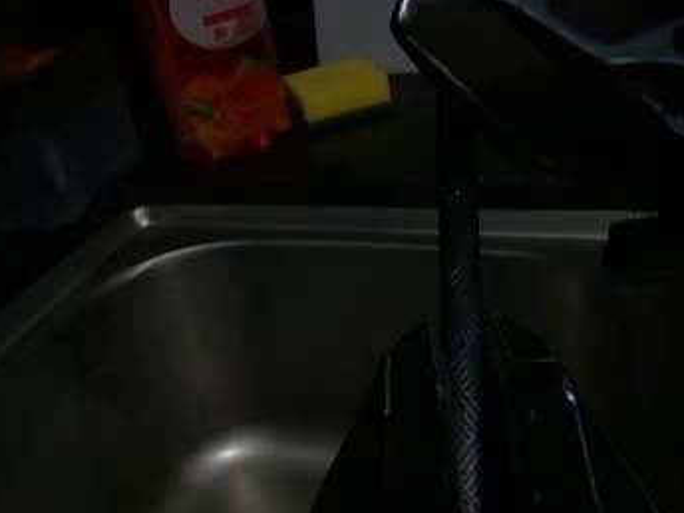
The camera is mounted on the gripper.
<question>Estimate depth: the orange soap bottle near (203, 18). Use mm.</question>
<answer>about 559mm</answer>
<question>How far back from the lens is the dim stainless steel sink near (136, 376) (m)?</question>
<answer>about 0.555m</answer>
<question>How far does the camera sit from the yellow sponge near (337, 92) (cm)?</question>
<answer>about 63.0cm</answer>
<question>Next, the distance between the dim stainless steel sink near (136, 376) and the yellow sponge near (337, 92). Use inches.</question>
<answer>about 10.3in</answer>
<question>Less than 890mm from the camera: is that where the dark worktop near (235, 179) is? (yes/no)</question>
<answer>yes</answer>
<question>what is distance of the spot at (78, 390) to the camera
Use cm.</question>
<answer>about 51.7cm</answer>
